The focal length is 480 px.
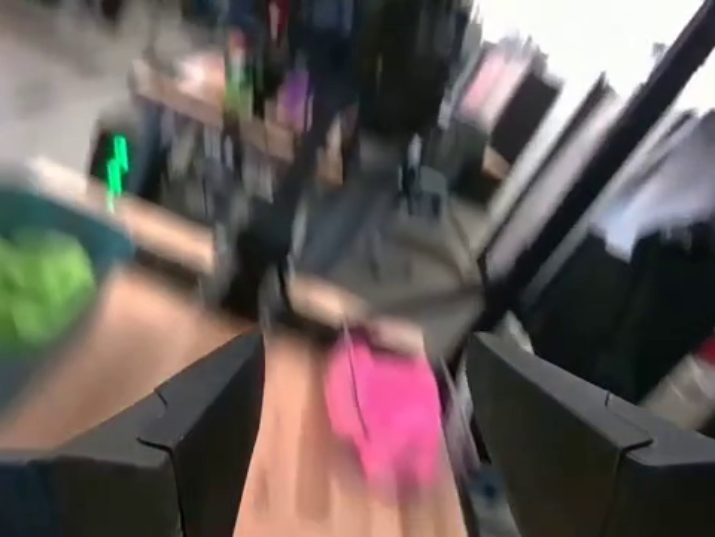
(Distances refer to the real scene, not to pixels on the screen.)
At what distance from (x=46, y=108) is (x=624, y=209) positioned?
3785 millimetres

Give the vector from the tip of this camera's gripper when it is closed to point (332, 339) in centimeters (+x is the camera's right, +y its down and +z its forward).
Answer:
(-4.4, 9.4, 66.8)

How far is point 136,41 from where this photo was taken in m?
5.28

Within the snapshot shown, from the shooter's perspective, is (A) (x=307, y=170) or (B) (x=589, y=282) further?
(B) (x=589, y=282)

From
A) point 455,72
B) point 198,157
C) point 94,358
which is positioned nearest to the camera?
point 455,72

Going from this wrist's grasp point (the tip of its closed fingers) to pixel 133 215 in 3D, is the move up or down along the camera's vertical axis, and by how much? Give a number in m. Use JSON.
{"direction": "up", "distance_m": 0.115}

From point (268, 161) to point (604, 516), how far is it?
167.3 cm

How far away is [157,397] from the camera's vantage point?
70 mm

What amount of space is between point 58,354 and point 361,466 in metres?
0.38

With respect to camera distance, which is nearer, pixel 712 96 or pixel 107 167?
pixel 107 167

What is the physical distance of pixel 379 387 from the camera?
63.5 cm

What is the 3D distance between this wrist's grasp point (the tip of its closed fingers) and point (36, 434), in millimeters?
474

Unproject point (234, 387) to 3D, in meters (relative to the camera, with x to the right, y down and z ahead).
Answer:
(-0.020, 0.020, 0.079)

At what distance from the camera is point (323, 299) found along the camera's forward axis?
35.23 inches

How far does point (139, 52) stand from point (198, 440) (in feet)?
19.78

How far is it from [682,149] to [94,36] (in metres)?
5.26

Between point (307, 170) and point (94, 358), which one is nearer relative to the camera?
point (94, 358)

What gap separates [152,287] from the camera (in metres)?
0.71

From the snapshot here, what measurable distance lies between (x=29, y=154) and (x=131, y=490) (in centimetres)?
312.0

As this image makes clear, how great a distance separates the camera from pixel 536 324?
3.40 meters

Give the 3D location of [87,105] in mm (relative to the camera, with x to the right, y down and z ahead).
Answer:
(-1969, -1188, 3379)

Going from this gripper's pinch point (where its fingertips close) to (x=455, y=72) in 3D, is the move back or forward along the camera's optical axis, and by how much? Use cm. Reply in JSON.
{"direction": "forward", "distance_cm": 22.0}

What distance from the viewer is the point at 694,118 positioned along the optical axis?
9.608 feet

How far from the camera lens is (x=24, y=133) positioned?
8.832ft

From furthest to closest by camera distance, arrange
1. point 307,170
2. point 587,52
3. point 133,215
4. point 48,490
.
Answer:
point 587,52 > point 133,215 > point 307,170 > point 48,490

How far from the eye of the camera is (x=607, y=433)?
6.6 cm

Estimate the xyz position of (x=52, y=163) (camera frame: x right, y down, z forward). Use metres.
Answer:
(-1.698, -0.586, 2.572)
